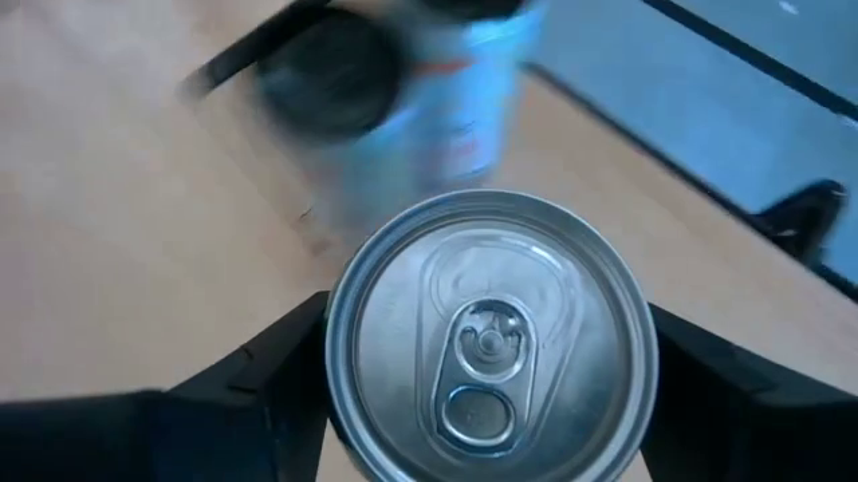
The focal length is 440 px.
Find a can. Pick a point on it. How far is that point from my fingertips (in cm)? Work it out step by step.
Where the fingertips would meet: pixel (471, 317), depth ≈ 10.9 cm
Can: pixel (492, 350), depth ≈ 7.1 cm
Forward = object depth − fingertip depth = 7.1 − 10.9 = -3.8 cm
Right of the fingertips ≈ 0.0 cm
Down from the fingertips ≈ -0.1 cm
Straight-line distance = √(forward² + right² + down²) = √((-3.8)² + 0.0² + (-0.1)²) = 3.8 cm
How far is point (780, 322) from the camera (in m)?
0.259
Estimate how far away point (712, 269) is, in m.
0.271
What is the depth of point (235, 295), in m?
0.310
